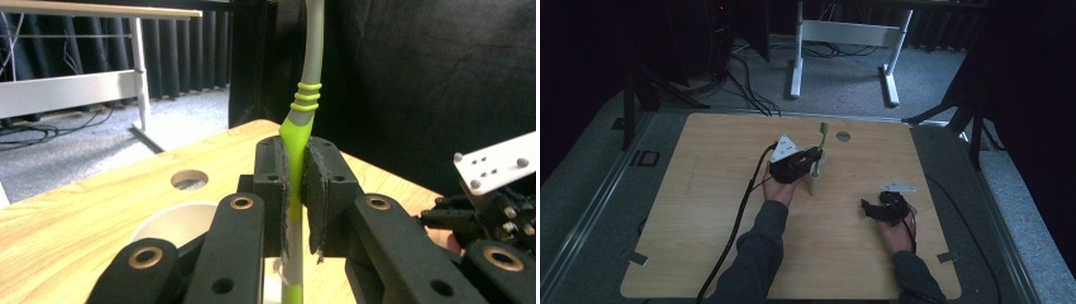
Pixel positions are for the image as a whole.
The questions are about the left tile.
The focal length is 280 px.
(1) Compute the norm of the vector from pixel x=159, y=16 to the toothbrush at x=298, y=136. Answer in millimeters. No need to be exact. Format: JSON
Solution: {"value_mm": 1195}
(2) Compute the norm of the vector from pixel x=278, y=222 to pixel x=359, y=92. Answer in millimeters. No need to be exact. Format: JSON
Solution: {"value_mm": 1264}
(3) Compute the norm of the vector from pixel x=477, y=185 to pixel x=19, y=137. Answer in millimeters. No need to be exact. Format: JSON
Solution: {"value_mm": 2070}
